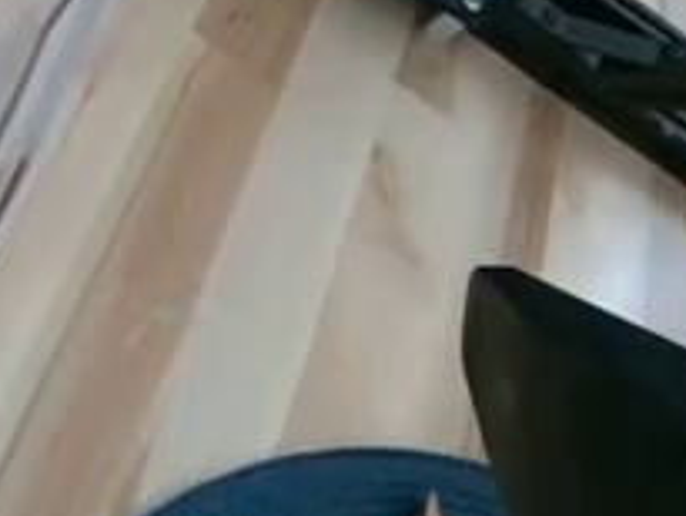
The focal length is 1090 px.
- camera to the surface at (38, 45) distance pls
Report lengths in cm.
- 37.1 cm
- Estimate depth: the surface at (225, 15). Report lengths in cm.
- 43.3 cm
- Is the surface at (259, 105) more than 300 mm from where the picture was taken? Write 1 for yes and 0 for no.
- 1
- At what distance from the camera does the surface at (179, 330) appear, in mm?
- 359 mm
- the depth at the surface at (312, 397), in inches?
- 15.0 in
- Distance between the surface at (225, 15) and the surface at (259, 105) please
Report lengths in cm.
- 4.2 cm
